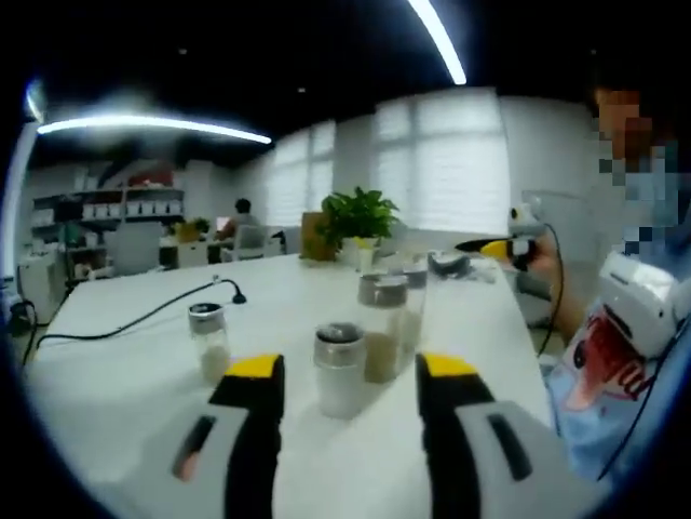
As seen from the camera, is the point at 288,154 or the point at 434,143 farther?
the point at 288,154

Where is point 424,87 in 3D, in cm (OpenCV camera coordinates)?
(94.0, -220.1, 220.5)

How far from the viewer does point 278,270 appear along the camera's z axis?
91.8cm

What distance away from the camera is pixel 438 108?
2.172 metres

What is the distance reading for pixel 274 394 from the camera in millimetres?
76

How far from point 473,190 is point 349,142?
1.868 meters

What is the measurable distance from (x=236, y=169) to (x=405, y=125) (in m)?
4.506

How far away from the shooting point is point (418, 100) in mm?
2299

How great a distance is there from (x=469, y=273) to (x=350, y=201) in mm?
613

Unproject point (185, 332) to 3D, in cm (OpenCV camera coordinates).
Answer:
(-29.8, 13.4, 30.5)

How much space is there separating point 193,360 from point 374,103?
3380 millimetres

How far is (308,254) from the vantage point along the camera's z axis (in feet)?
3.966

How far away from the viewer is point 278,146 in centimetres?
398.7

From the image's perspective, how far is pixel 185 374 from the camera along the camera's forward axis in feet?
0.652

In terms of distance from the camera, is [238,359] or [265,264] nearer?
[238,359]

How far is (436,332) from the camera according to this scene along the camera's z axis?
14.64 inches

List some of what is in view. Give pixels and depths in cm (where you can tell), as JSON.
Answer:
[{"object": "small separate bottle", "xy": [208, 336], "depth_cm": 20.1}, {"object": "person", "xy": [652, 205]}, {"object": "black cable", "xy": [144, 318]}, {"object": "taller bottle", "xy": [383, 324], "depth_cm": 22.8}, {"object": "white table", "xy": [131, 368]}, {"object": "potted plant", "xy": [362, 216], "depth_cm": 100.7}]
